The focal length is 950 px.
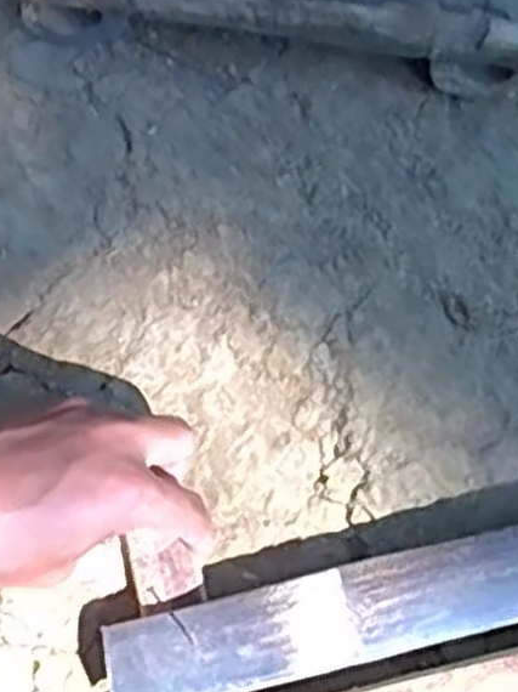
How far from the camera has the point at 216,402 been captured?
49.6 centimetres

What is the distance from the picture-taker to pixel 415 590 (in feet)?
1.500

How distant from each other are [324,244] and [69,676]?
0.256 m

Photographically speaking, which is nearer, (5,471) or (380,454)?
(5,471)

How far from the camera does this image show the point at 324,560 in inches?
18.74

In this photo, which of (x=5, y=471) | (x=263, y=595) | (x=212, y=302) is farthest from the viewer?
(x=212, y=302)

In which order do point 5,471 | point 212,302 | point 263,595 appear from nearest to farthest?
point 5,471 < point 263,595 < point 212,302

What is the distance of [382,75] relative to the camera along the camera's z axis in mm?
544

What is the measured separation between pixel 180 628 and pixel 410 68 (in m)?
0.329

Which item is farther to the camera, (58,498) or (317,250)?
(317,250)

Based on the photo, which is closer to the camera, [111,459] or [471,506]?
[111,459]

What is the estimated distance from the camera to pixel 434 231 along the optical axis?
53.3cm

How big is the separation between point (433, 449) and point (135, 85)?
0.850ft

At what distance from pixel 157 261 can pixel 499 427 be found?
0.198m

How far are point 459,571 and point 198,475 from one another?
13.2 centimetres

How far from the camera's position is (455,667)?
1.471 ft

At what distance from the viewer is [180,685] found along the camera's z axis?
17.50 inches

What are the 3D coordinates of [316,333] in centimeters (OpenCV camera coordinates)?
(3.0, -0.7, 51.1)

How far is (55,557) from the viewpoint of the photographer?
0.387m

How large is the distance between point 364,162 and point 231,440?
17.5 centimetres

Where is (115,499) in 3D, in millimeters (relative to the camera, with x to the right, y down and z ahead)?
(-60, 63, 397)

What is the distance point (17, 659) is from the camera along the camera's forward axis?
470 mm

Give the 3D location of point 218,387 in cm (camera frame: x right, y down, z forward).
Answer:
(-2.1, 2.1, 49.8)
